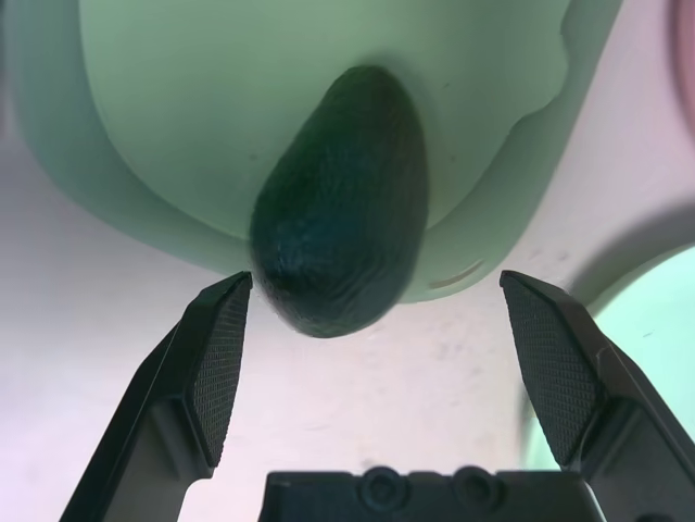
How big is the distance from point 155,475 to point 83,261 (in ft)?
0.374

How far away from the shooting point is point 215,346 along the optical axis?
0.312 ft

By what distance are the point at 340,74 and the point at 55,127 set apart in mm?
103

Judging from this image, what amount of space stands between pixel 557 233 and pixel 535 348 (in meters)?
0.090

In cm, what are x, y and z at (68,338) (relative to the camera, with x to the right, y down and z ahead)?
(-10.8, 3.1, 16.8)

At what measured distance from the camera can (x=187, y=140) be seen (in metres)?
0.155

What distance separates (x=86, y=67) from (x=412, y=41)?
0.115 m

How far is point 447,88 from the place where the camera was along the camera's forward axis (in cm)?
16.2

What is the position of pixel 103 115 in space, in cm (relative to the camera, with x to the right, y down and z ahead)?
(-8.4, -5.1, 15.0)

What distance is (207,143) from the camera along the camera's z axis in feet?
0.514

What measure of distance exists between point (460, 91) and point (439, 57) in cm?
1.5

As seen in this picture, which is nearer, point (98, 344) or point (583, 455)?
point (583, 455)

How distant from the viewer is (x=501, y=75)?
16.3 cm

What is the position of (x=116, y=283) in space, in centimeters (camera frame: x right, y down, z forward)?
(-8.7, 0.9, 16.5)

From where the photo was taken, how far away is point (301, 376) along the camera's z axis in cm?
18.6

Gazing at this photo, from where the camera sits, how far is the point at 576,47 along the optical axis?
6.48 inches

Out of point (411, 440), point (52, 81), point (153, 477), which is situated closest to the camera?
point (153, 477)

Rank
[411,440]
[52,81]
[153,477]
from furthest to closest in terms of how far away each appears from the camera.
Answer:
[411,440], [52,81], [153,477]

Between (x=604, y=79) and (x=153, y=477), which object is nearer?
(x=153, y=477)

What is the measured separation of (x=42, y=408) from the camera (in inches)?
6.87

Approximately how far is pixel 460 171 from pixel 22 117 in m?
0.160

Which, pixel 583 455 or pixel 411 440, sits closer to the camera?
pixel 583 455

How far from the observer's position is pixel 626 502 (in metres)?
0.077
